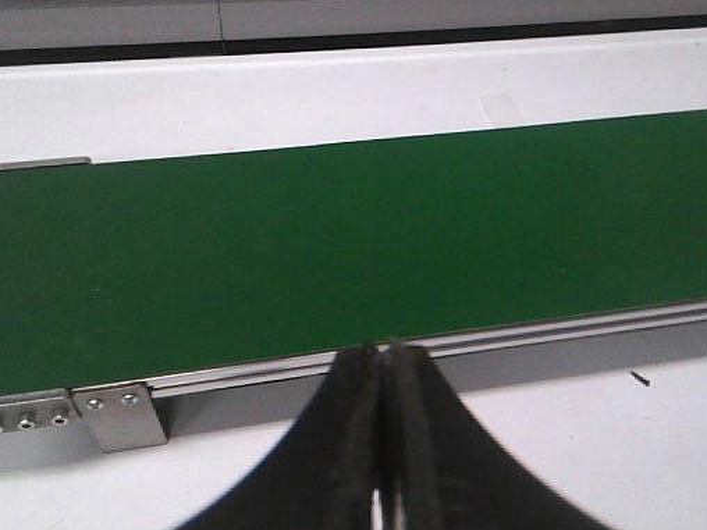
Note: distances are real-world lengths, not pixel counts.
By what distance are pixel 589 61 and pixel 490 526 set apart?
61.1 cm

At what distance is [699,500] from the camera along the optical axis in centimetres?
37.3

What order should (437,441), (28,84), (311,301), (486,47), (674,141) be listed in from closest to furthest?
(437,441) < (311,301) < (674,141) < (28,84) < (486,47)

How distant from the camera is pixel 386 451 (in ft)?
0.354

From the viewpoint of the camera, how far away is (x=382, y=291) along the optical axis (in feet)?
1.201

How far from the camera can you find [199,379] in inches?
13.35

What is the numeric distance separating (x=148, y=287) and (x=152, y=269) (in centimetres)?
1.2

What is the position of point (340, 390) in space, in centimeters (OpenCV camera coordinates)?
(-0.2, 1.8, 10.2)

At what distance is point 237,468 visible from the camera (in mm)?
378

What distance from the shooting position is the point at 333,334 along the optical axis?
349mm

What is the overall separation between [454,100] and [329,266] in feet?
0.842

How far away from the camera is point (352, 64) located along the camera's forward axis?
1.935ft

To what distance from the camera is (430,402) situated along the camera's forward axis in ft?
0.318

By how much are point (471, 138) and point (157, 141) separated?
9.49 inches

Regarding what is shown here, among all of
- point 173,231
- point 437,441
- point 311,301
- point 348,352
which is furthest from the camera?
point 173,231

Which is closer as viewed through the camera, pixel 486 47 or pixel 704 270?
pixel 704 270

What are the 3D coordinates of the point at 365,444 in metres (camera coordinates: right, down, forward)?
(0.002, 0.023, 0.087)

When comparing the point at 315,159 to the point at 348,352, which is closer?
the point at 348,352

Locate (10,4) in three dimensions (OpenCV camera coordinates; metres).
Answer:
(-0.262, -0.199, 0.528)

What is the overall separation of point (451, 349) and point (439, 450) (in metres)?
0.279

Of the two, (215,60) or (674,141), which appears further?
(215,60)

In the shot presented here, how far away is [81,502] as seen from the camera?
0.365m

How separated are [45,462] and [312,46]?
395mm
